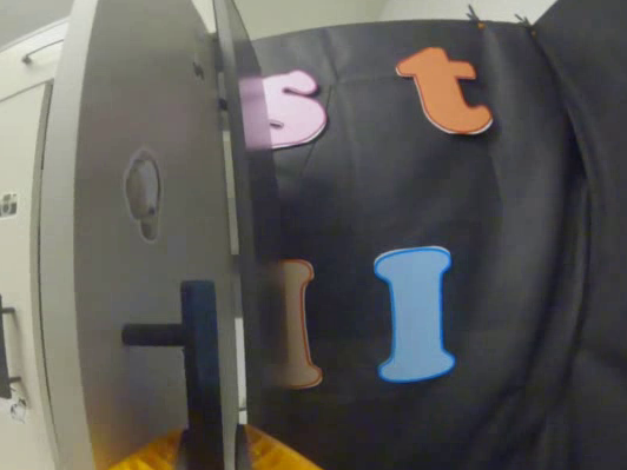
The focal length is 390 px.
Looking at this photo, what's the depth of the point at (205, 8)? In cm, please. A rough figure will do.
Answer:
37 cm
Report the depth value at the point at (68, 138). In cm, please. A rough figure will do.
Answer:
10 cm
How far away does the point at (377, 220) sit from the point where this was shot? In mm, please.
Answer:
677 mm
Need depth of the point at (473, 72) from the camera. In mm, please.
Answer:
682 mm
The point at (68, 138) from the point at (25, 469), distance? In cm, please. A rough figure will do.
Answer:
47 cm
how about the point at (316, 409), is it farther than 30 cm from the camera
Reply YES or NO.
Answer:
YES
